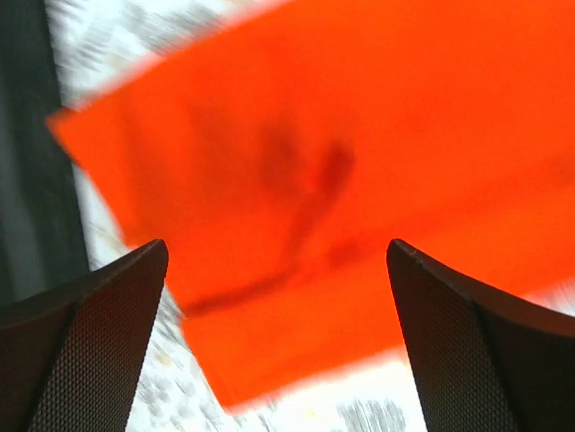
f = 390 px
<question>how far is the hand from the floral cloth at pixel (121, 8) at the finger tips
In mm, please.</question>
<answer>The gap from the gripper tips to the floral cloth at pixel (121, 8) is around 199 millimetres.</answer>
<question>how far is the hand from the orange cloth at pixel (413, 103) at the finger tips
In mm, please.</question>
<answer>The gap from the gripper tips to the orange cloth at pixel (413, 103) is around 150 millimetres.</answer>
